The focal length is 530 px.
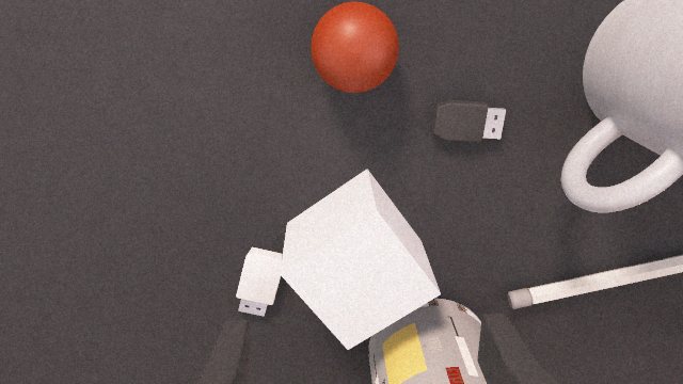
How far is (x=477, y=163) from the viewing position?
26.1 centimetres

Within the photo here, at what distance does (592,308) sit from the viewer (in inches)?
11.65

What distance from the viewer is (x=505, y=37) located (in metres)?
0.238

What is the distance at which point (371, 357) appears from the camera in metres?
0.280

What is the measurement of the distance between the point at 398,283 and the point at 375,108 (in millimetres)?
81

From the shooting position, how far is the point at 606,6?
234 mm

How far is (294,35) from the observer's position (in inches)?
9.24

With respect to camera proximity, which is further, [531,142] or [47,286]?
[47,286]

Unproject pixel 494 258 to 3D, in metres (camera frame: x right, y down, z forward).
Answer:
(0.081, 0.035, 0.281)

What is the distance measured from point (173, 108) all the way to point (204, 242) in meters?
0.070

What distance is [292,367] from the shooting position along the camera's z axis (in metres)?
0.305

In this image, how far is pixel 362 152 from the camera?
256 mm

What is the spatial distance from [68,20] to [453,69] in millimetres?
169

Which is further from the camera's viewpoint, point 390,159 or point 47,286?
point 47,286

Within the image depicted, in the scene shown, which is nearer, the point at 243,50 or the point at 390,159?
the point at 243,50

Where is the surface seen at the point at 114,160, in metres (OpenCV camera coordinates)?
(-0.108, -0.015, 0.254)

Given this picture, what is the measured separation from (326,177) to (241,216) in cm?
4.7
